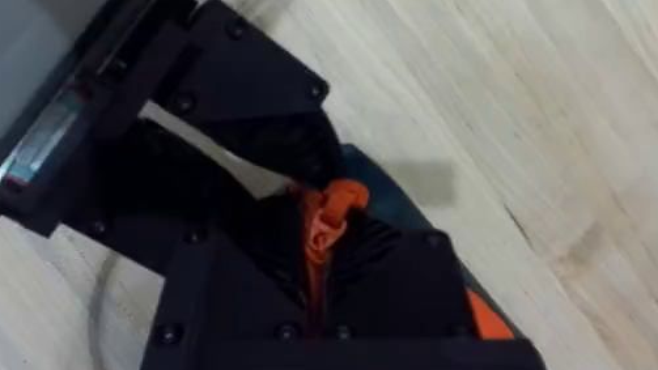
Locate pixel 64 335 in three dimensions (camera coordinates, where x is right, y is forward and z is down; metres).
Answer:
(-0.157, 0.282, 0.090)

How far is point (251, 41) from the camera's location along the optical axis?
0.510ft

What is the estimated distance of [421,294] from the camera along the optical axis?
142 millimetres

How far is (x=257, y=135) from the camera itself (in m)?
0.169

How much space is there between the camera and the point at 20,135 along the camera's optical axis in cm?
12.4

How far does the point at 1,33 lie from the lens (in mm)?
98

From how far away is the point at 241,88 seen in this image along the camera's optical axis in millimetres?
158

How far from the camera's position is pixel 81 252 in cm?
28.2

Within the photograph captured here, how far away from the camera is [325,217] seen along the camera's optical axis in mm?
176

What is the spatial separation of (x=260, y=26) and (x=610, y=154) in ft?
0.815

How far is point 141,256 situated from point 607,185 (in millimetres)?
305

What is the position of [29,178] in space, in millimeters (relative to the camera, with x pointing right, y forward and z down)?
(-81, 126, -2)

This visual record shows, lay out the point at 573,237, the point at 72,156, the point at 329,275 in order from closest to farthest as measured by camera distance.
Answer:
1. the point at 72,156
2. the point at 329,275
3. the point at 573,237

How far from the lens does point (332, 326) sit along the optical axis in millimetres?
131

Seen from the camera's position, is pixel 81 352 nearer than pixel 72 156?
No

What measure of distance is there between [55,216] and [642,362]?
0.372 meters

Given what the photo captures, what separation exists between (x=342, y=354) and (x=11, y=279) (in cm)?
25.1

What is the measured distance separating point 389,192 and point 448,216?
4.49 inches

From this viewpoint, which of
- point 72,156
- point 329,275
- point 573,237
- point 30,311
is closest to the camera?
point 72,156

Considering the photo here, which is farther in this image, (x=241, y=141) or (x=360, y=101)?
(x=360, y=101)

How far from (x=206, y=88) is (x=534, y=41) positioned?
252mm

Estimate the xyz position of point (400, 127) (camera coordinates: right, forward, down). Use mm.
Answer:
(46, 308, -37)

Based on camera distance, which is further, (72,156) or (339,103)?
(339,103)
